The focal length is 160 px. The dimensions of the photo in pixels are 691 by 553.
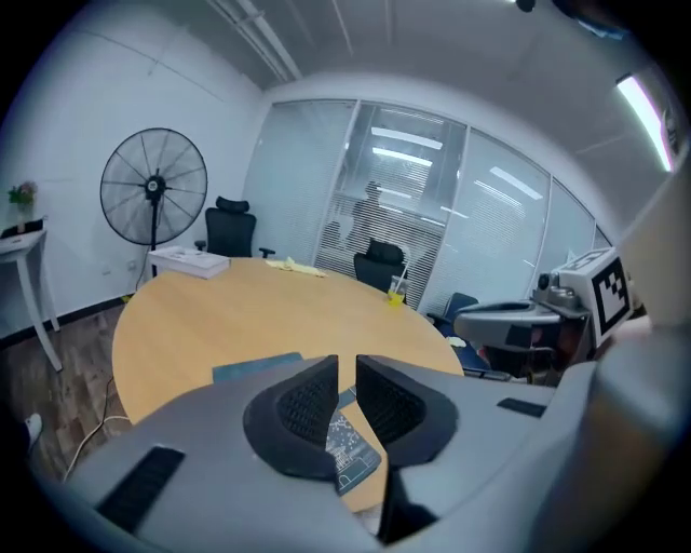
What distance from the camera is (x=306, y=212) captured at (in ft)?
4.88

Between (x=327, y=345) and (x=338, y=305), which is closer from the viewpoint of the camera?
(x=327, y=345)

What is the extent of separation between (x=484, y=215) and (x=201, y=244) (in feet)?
7.68

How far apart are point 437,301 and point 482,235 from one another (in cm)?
72.7

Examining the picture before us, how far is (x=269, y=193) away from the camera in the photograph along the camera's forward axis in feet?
5.04

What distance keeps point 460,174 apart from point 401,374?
5.680ft

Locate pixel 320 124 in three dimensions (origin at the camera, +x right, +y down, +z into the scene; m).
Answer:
(-0.264, -1.539, 1.296)

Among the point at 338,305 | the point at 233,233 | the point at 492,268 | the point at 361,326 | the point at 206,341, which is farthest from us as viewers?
the point at 233,233

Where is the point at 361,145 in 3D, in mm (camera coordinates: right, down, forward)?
(142, -1224, 1286)

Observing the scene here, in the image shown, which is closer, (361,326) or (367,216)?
(361,326)

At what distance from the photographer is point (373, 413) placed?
0.251 ft

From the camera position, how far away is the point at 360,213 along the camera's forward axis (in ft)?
4.63

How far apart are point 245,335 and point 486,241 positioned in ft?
5.79

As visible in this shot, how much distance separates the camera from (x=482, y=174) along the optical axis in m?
1.08

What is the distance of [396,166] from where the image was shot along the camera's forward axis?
4.162ft

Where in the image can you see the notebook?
[253,369]

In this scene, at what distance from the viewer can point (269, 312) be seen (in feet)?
1.26

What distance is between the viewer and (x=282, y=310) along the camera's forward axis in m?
0.42
